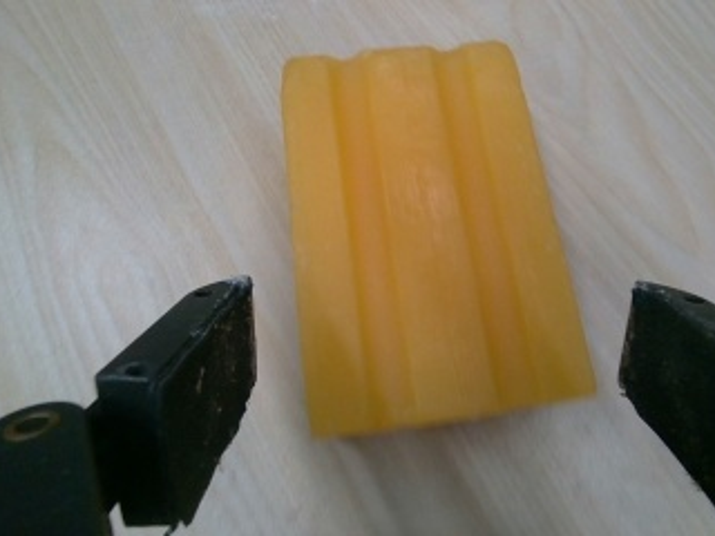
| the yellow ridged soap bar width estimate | 70 mm. |
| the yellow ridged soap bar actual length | 106 mm. |
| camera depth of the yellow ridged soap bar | 129 mm. |
